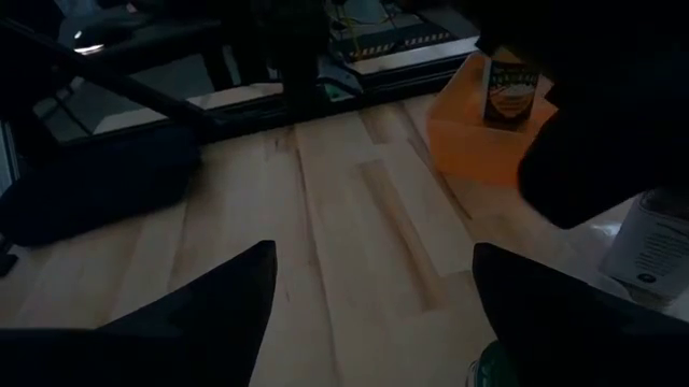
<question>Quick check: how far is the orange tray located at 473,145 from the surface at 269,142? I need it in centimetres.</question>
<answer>26.9 centimetres</answer>
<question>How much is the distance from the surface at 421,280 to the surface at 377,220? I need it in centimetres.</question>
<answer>7.8 centimetres</answer>
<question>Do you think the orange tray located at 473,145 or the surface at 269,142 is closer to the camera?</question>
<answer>the orange tray located at 473,145</answer>
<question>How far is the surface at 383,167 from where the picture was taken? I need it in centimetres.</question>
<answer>40.4 centimetres</answer>
